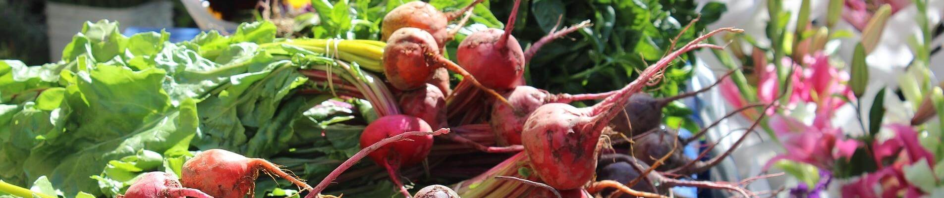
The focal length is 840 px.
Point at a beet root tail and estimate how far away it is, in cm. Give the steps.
Position in the image: (279, 173)
Edge pixels: (251, 158), (310, 188)
Size in the image = √((310 - 251)² + (188 - 158)²) = 66 px
Actual size ≈ 5.5 cm
Depth = focal length · actual size / size in the image = 840 · 5.5 / 66 = 70.0 cm
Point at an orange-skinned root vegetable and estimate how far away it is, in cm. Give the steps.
Position in the image: (583, 127)
Edge pixels: (534, 167), (729, 27)
Size in the image = √((729 - 534)² + (167 - 27)²) = 240 px
Actual size ≈ 20.0 cm
Depth = focal length · actual size / size in the image = 840 · 20.0 / 240 = 70.0 cm
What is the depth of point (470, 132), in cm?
82.8
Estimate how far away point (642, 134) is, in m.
0.910
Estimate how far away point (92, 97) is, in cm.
79.4
